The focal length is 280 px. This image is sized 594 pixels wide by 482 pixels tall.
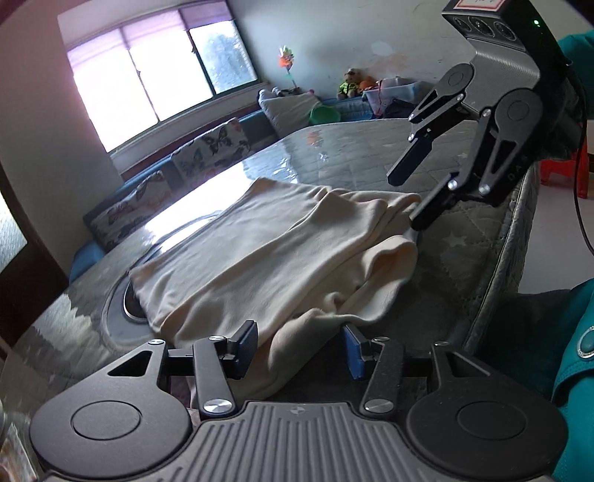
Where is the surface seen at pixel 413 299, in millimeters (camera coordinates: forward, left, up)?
(188, -84, -28)

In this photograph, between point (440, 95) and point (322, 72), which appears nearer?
point (440, 95)

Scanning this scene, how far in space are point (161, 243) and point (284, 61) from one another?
8.517 ft

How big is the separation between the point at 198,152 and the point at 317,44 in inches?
64.04

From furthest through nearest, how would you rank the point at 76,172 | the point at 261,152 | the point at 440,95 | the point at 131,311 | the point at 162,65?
1. the point at 162,65
2. the point at 76,172
3. the point at 261,152
4. the point at 131,311
5. the point at 440,95

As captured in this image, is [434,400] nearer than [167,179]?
Yes

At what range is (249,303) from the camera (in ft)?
0.735

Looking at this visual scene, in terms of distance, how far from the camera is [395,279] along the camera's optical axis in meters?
0.187

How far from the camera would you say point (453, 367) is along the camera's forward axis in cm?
8.2

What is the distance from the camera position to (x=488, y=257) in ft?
0.609

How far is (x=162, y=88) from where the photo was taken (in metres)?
2.214

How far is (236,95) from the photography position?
2658mm

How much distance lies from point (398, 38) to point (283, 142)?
183.9 cm

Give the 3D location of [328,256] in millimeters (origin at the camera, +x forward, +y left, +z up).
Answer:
(229, -25, 4)

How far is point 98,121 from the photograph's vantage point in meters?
1.878

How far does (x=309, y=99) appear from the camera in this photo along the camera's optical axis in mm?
2223

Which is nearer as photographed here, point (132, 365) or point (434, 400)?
point (434, 400)

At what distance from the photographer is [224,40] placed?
2411 millimetres

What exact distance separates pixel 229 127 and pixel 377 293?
210.8 cm

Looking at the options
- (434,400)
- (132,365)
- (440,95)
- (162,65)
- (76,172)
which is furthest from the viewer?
(162,65)

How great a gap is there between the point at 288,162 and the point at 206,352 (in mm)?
535

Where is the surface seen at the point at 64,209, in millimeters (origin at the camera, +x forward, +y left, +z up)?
(1401, 1652, 363)

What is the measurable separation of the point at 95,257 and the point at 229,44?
114.96 inches
